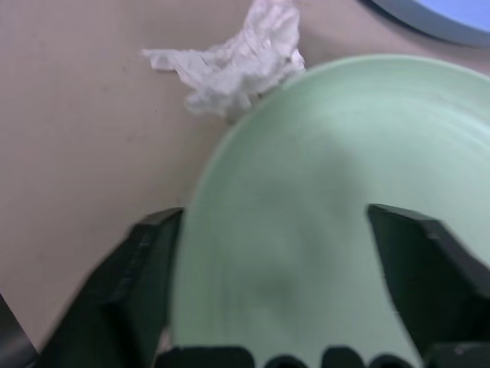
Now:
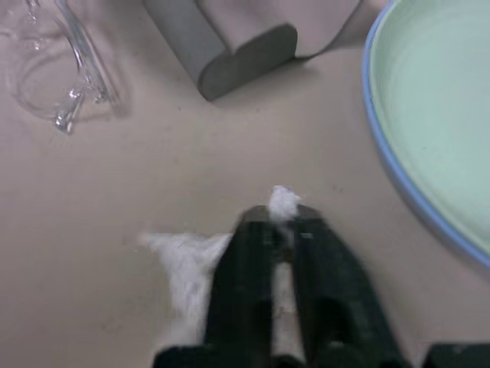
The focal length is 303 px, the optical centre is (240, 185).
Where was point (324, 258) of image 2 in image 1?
on the gripper
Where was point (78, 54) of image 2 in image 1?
out of view
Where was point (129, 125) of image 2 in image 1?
out of view
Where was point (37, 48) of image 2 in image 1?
out of view
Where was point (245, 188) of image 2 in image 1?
[223, 14]
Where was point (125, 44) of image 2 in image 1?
out of view
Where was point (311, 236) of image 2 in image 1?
on the gripper
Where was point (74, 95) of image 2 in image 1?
out of view
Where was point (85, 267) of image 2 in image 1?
[92, 106]
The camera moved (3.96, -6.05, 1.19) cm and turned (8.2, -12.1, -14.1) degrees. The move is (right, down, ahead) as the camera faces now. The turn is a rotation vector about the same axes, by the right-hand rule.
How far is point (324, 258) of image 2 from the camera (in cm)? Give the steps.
Same point in image 1: it moves with the camera, so can't triangulate
Estimated depth ≈ 7.2 cm
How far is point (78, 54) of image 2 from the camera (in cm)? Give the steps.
Same point in image 1: out of view, so can't triangulate
Estimated depth ≈ 16.7 cm
